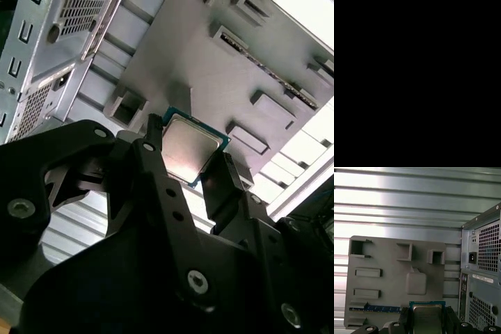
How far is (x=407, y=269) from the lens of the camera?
344 mm

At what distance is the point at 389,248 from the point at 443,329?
0.232 m

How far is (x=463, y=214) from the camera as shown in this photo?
1.188 feet

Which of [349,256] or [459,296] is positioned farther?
[459,296]

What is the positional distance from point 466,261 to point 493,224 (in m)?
0.122

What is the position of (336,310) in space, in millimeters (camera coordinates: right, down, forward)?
(-184, 136, 340)

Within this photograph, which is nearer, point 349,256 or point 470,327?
point 470,327

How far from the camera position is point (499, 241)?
22.2 centimetres

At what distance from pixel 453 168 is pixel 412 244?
8.29 inches

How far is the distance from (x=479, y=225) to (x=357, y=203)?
0.892 ft

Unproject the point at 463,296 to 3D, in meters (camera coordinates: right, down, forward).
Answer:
(0.099, 0.098, 0.318)

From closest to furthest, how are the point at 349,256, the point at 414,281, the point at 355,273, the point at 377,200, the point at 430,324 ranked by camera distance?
the point at 430,324 < the point at 414,281 < the point at 349,256 < the point at 355,273 < the point at 377,200

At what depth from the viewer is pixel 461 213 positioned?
1.188 ft

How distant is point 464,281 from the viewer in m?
0.323

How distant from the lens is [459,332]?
96 mm

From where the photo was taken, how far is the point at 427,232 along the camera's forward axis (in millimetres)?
355

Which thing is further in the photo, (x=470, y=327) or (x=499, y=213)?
(x=499, y=213)

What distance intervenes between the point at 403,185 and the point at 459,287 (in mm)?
274

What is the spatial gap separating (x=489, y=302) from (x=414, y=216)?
238 millimetres

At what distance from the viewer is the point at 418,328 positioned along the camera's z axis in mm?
146

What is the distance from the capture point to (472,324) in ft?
0.878

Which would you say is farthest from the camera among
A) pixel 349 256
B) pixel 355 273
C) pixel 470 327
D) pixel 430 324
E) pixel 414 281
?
pixel 355 273

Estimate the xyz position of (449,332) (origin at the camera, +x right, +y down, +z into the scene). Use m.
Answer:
(0.027, 0.068, 0.123)
